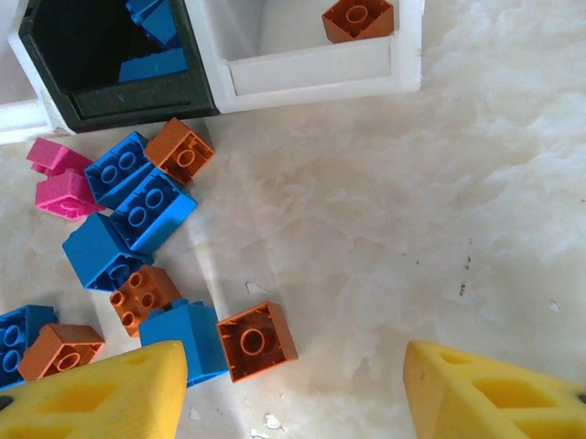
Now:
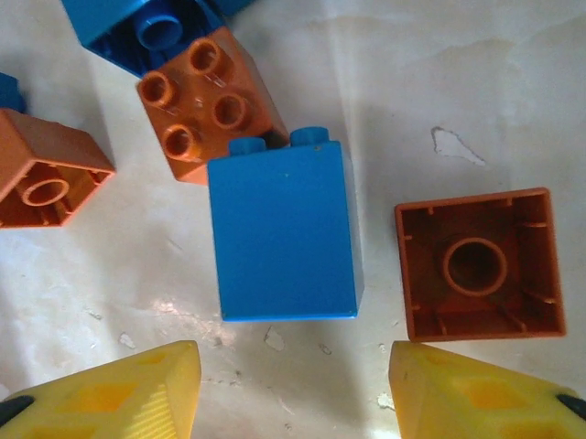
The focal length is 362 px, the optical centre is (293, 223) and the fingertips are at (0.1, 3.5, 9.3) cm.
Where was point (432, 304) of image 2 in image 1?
[240, 363]
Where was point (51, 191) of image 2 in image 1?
[71, 361]
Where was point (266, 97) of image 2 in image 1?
[169, 288]
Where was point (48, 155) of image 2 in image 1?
[70, 341]
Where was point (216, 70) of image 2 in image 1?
[141, 284]
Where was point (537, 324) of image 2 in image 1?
[278, 359]
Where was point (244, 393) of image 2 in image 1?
out of view
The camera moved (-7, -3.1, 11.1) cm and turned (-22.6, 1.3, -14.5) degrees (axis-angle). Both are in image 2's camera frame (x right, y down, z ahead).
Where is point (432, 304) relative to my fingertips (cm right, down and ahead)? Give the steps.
Same point in image 1: (240, 363)
Lens distortion: small
Corrected for the turn = (240, 363) rotated by (22.6, -1.3, 14.5) degrees = (221, 198)
Disparity in x = 221 - 432 = -211 px
Pixels from centre = 221 - 293 = -72 px
Depth = (focal length · move right - pixels from centre · move ahead) / disparity = (362 · (-7) - (-72) · 11.1) / (-211) = (-2534 - (-799.2)) / (-211) = -1734.8 / (-211) = 8.2 cm
Right of the camera = (x - centre x) · depth / focal length = (432 - 293) · 8.2 / 362 = 3.1 cm
Down from the camera = (y - centre y) · depth / focal length = (304 - 223) · 8.2 / 362 = 1.8 cm
Offset = (right, down, depth) - fingertips = (3.1, 1.8, 8.2) - (0.1, 3.5, 9.3) = (3.0, -1.7, -1.1) cm
Would closing now pinch that exact spot? no
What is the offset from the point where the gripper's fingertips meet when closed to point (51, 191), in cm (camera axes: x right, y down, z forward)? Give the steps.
Same point in image 1: (71, 361)
Lens distortion: small, but the parallax is too slight for a reliable depth
Depth by eye ≈ 11.9 cm
Right of the camera ≈ -8.1 cm
Down from the camera ≈ -1.1 cm
Offset = (right, down, depth) - fingertips = (-8.1, -1.1, 11.9) - (0.1, 3.5, 9.3) = (-8.2, -4.6, 2.6) cm
Would closing now pinch that exact spot? no
